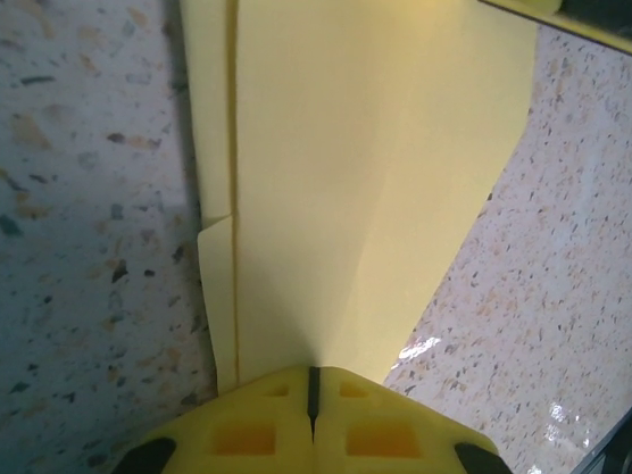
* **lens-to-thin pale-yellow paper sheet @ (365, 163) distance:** 8.7cm
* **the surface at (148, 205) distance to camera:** 6.5cm
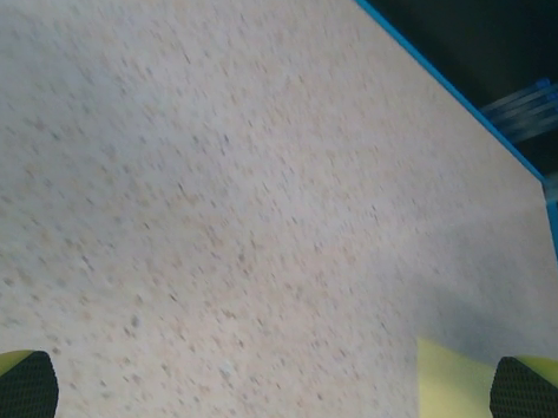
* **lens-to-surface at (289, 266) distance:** 33.1cm
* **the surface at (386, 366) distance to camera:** 37.6cm
